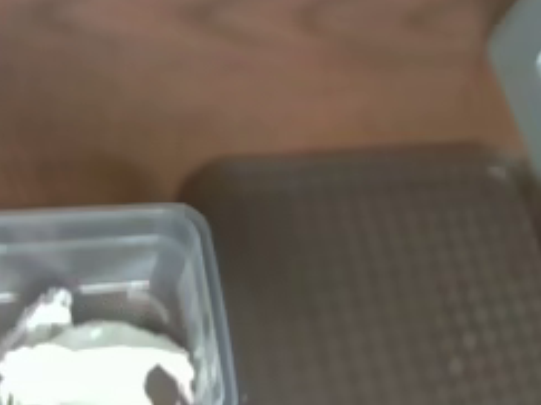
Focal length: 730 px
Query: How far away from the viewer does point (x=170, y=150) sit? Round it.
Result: Depth: 56 centimetres.
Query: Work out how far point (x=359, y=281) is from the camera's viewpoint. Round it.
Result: It's about 54 centimetres away.
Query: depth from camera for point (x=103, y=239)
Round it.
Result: The depth is 45 centimetres.
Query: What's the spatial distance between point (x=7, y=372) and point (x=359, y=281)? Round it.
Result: roughly 24 centimetres
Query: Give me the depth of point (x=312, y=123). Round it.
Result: I'd say 60 centimetres.
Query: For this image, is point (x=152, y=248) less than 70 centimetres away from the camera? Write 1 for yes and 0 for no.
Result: 1
